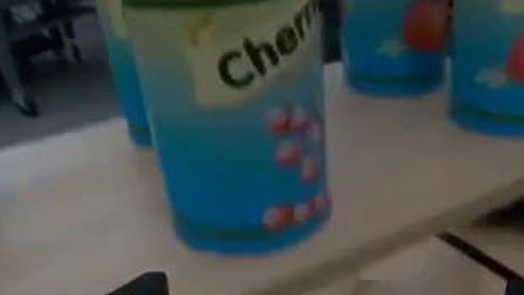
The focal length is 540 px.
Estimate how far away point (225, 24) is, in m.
0.157
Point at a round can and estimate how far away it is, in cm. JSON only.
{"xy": [220, 4], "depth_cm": 15.5}
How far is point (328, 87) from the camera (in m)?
0.349
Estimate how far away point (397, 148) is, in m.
0.268
